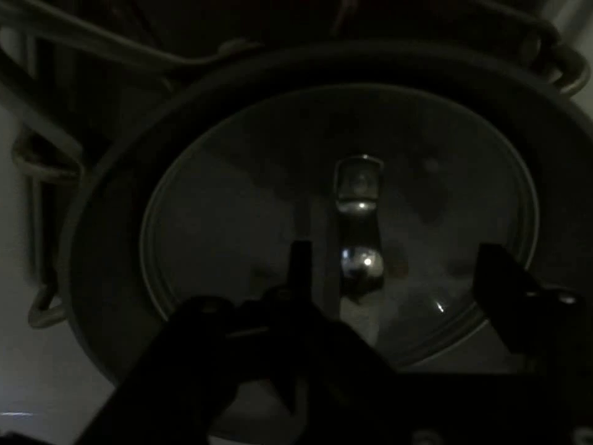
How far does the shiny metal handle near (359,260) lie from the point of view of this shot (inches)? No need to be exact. 6 in
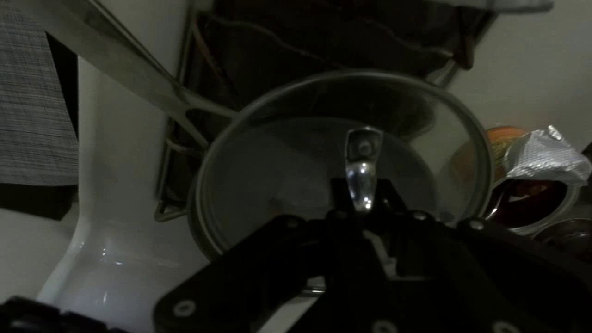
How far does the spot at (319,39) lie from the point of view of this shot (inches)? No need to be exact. 11 in
